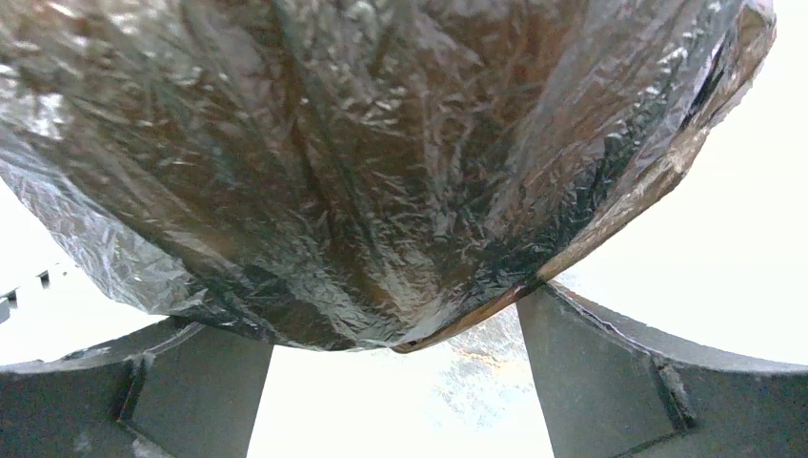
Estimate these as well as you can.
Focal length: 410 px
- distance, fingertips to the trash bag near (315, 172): 9.3 cm.
